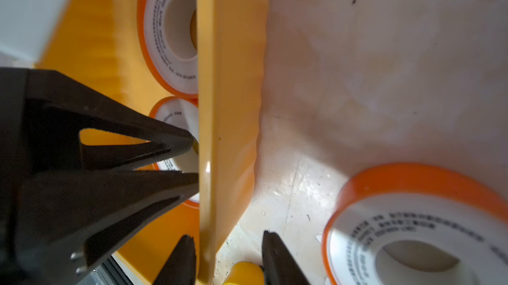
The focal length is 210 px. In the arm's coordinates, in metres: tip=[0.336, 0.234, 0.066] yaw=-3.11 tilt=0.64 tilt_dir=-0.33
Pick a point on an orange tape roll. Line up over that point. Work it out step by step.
Orange tape roll: at (395, 277)
Where the gripper would land: (277, 190)
Error right in the image: about 0.062 m
Error up in the image: about -0.012 m
Image right, in the arm's axes = (cos(yaw), sin(yaw)) = (cos(-3.11), sin(-3.11)) = (-1.000, -0.032)
Image up, in the arm's axes = (-sin(yaw), cos(yaw)) = (0.032, -1.000)
Move = error right * image right + error up * image up = 0.062 * (-1.000, -0.032) + (-0.012) * (0.032, -1.000) = (-0.062, 0.010) m
Target = tip + move = (0.336, 0.234) + (-0.062, 0.010) = (0.274, 0.244) m
Distance to move = sqrt((-0.062)^2 + 0.010^2) = 0.063 m
Already lined up (within 0.02 m)? 0.063 >= 0.02, so no
